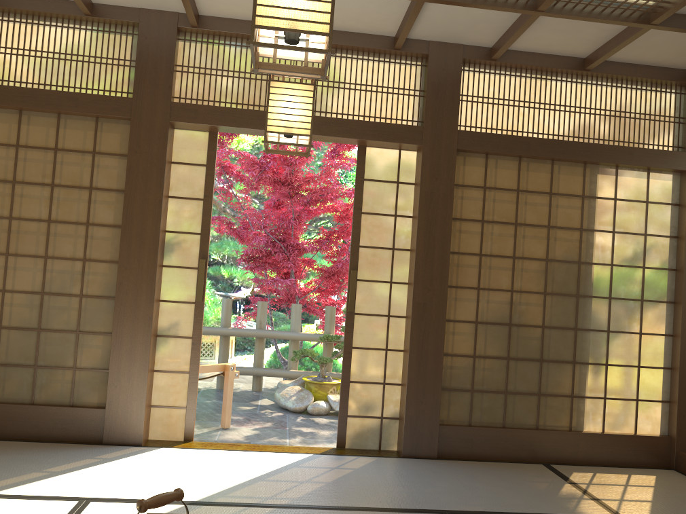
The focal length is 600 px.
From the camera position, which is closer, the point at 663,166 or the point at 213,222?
the point at 663,166

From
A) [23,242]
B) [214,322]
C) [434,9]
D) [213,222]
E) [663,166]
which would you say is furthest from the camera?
[214,322]

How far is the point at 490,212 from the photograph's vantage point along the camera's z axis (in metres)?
4.46

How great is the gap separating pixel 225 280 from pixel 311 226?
177 centimetres

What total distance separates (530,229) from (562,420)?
1.44 m

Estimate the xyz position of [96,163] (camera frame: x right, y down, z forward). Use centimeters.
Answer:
(-172, -65, 420)

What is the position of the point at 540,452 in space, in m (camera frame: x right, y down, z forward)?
(1.44, 1.43, 4.39)

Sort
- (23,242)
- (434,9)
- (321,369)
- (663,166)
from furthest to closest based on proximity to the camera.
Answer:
(321,369)
(663,166)
(23,242)
(434,9)

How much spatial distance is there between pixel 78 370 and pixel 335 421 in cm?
245

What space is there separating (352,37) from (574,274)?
2.39 m

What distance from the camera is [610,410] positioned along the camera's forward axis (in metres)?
4.50

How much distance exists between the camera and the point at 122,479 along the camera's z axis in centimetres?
338

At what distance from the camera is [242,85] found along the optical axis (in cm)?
432

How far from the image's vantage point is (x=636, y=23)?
3.68m

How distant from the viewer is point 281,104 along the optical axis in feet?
9.17

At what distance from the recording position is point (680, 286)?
452 centimetres

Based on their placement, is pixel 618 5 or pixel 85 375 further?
pixel 85 375

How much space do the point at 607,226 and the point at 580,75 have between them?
1166mm

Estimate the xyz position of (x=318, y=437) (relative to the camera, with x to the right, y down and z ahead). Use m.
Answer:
(-0.21, 1.51, 5.02)

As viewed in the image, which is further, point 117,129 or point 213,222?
point 213,222

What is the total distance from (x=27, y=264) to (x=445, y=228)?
9.56 ft

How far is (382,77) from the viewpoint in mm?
4421

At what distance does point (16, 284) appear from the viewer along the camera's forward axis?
412 centimetres
